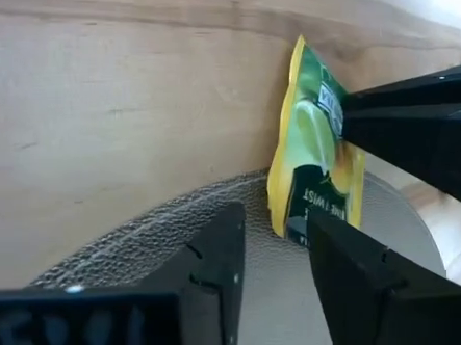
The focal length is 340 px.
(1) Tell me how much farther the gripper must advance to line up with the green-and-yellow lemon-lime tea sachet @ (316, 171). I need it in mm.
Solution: Looks like 22 millimetres.
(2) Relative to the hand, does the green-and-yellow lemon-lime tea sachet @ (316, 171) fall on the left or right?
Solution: Right, I think.
